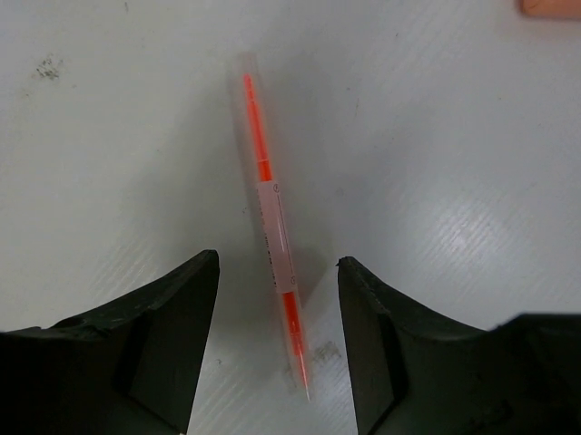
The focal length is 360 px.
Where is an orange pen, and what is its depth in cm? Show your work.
Location: (267, 186)
Edges: (242, 55), (304, 388)
Size in the image = √((304 − 242)² + (388 − 55)²) = 339 px
True size ≈ 15.1 cm
Depth = focal length × true size / size in the image = 360 × 15.1 / 339 = 16.0 cm
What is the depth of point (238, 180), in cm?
15.4
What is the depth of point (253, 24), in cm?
15.0
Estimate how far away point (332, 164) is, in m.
0.158
